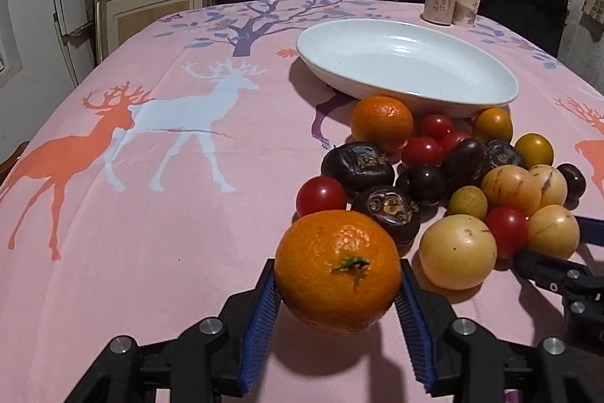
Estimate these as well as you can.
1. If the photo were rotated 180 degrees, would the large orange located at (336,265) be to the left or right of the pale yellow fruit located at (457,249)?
Right.
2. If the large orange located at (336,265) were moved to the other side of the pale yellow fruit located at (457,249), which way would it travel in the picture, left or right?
Right.
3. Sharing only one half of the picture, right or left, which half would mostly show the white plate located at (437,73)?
Right.
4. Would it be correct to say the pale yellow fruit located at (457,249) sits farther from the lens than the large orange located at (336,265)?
Yes.
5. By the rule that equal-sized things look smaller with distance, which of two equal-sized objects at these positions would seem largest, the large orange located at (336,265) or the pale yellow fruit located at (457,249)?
The large orange.
